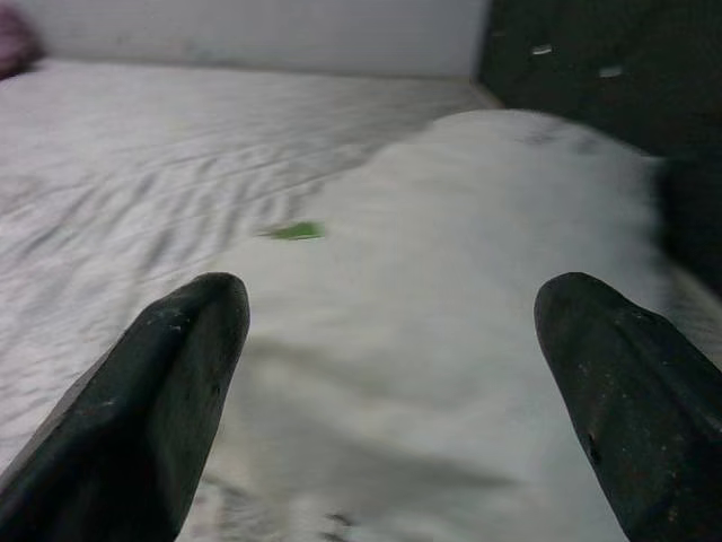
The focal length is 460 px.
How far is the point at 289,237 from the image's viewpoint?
32.1cm

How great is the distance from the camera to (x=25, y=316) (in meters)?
0.434

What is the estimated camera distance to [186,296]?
82 millimetres

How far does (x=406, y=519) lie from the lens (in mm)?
250

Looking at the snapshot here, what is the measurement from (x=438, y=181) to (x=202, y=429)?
1.002 feet

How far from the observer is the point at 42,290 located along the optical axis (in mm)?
467

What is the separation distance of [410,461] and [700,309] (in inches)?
16.74

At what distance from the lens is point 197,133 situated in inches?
34.00

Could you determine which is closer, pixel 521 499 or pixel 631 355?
pixel 631 355

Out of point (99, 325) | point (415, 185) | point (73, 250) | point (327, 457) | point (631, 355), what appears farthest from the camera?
point (73, 250)

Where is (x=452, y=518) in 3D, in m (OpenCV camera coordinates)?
(0.045, 0.125, 0.231)

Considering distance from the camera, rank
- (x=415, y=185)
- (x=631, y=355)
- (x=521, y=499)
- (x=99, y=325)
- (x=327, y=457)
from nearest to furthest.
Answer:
1. (x=631, y=355)
2. (x=521, y=499)
3. (x=327, y=457)
4. (x=415, y=185)
5. (x=99, y=325)

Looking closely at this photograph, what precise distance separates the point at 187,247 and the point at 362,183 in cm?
26.7

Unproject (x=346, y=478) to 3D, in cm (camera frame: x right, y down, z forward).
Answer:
(-0.9, 11.8, 26.2)

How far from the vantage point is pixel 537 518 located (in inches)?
8.02

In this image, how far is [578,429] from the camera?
87mm

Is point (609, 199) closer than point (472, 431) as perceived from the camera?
No

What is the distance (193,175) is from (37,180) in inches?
8.55

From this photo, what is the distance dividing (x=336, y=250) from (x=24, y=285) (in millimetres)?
374

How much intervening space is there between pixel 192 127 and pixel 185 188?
0.278 meters

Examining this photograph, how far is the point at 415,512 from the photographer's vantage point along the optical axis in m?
0.245

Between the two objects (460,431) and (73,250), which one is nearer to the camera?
(460,431)

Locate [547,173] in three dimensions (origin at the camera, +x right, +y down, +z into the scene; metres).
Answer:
(0.151, -0.080, 0.375)
